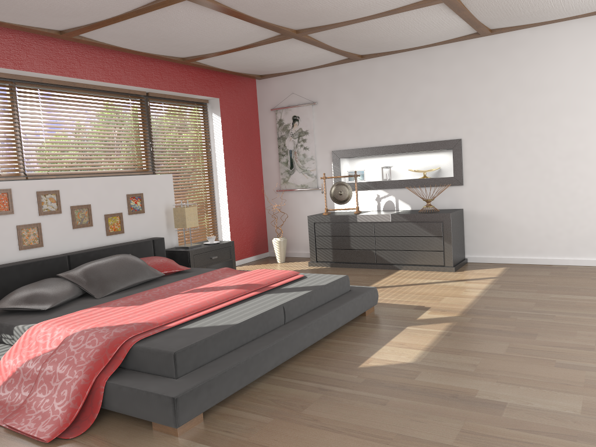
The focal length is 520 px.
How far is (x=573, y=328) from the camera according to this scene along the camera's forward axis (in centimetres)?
330

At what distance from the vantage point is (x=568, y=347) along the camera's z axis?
2.97 m

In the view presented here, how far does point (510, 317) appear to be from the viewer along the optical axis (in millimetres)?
3620

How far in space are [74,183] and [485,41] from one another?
432 centimetres

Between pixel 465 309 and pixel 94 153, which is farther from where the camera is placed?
pixel 94 153

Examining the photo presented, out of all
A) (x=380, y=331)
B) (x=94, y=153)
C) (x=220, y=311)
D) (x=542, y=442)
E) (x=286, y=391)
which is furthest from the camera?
(x=94, y=153)

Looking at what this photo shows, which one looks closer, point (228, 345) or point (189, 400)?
point (189, 400)

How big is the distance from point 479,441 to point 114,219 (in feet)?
12.7

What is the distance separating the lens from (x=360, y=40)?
4.93 m

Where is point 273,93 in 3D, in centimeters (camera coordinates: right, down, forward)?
(-32, -173, 686)

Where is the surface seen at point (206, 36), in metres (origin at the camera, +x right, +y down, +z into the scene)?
(-0.78, -1.60, 4.41)

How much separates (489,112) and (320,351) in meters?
3.56

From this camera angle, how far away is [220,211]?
6.53 m

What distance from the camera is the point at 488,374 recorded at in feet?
8.76

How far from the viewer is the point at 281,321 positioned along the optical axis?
3.15 meters

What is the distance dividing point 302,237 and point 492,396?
4.58 m

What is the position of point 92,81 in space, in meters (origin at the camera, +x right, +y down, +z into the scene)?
(-1.92, -1.33, 4.84)

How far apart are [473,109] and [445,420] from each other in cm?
413

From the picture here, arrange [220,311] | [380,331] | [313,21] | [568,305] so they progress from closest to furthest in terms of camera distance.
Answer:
[220,311], [380,331], [568,305], [313,21]

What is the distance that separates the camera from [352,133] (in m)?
6.33

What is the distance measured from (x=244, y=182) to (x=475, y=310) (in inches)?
147

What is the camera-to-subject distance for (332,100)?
6.42 metres

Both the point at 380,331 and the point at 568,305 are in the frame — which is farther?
the point at 568,305
